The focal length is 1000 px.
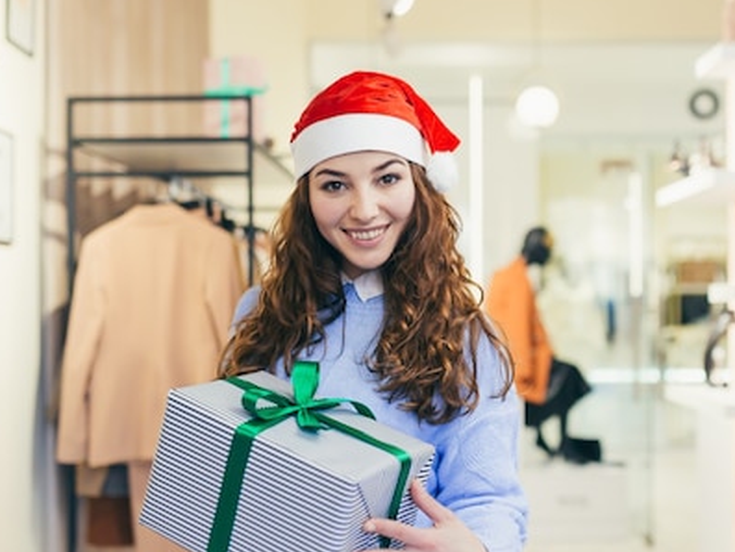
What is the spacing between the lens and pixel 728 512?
3.06 metres

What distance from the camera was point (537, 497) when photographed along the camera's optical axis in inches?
203

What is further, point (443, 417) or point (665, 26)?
point (665, 26)

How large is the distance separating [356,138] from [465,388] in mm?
339

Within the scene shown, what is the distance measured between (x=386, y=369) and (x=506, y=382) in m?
0.16

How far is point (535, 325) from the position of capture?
5159 mm

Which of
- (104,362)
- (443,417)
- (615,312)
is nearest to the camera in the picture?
(443,417)

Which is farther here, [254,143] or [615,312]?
[615,312]

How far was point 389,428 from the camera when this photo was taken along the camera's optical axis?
1.10 meters

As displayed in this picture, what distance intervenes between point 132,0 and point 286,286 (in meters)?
2.91

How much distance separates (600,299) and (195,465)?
6.19 metres

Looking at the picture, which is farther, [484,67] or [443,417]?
[484,67]

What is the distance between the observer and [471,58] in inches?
218

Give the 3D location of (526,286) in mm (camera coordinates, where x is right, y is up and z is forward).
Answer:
(830, -53, 5165)

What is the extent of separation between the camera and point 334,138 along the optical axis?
128 centimetres

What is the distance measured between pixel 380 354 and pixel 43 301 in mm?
2058

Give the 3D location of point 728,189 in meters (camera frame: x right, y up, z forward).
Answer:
(0.97, 0.23, 2.65)

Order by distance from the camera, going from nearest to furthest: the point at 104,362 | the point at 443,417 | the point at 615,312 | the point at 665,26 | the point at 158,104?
the point at 443,417, the point at 104,362, the point at 158,104, the point at 665,26, the point at 615,312

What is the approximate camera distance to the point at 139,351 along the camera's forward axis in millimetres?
3035

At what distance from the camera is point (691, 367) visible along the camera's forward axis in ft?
23.3

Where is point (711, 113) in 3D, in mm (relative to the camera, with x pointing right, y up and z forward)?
(2312, 1089, 6604)

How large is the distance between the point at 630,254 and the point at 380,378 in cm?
604

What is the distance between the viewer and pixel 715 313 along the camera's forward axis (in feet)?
23.4
